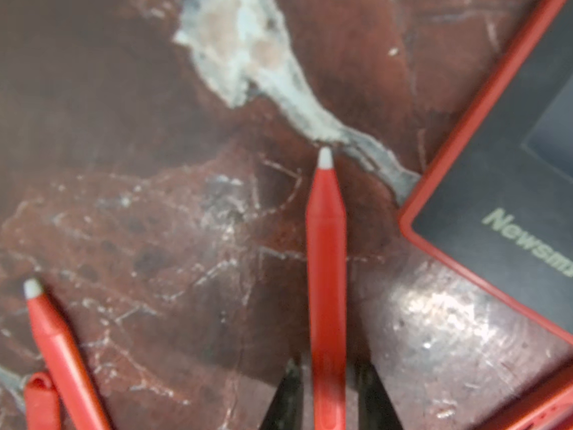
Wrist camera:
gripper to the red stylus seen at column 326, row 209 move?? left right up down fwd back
Left 0.000 m / up 0.051 m / forward 0.000 m.

